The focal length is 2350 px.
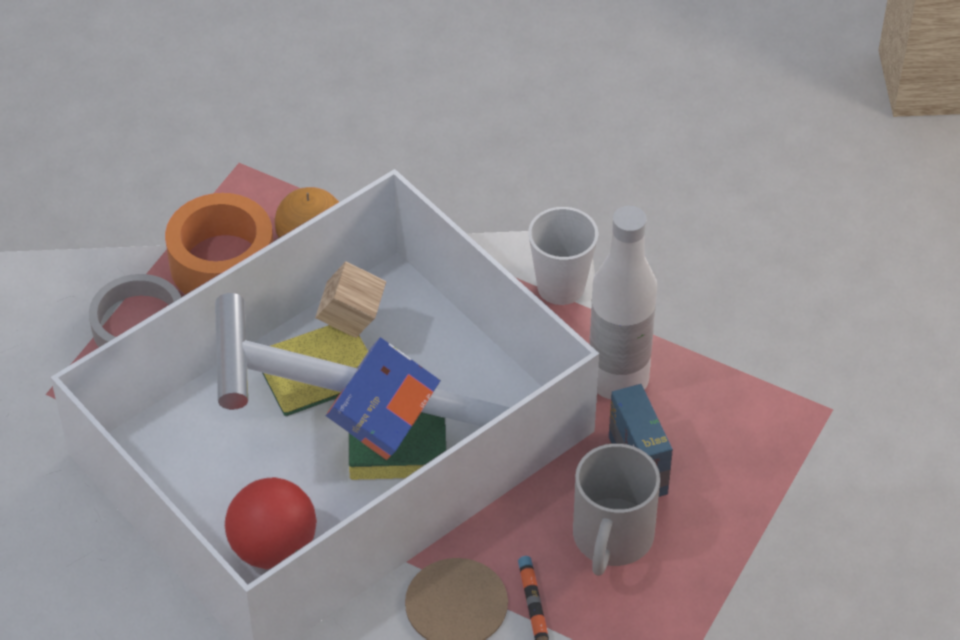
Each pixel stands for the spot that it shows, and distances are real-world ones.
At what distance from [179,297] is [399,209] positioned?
0.234m

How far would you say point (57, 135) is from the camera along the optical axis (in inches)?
141.26

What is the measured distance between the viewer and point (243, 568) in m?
2.145

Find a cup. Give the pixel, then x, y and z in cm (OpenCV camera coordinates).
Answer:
(562,253), at (8.3, -6.7, 235.6)

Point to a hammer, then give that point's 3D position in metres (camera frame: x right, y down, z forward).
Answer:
[307, 369], at (-0.156, 0.045, 2.127)

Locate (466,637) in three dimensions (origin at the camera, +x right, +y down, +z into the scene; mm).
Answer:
(-12, 283, 2097)

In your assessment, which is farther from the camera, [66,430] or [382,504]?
[66,430]

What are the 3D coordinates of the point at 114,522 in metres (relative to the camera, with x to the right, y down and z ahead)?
(-0.339, 0.188, 2.181)

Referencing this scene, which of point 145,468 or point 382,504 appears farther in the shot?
point 145,468

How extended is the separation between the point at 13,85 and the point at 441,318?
153.7cm

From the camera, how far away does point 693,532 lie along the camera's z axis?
2172mm

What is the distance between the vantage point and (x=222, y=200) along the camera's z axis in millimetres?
2369

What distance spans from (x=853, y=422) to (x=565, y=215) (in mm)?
1045

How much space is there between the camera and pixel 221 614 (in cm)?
209.1

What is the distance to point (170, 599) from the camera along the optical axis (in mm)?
2127

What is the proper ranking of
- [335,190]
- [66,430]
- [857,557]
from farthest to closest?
[335,190] → [857,557] → [66,430]

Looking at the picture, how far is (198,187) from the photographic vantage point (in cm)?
352.0

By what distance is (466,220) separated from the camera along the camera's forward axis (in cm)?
347.7

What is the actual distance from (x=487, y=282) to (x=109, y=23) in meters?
1.664
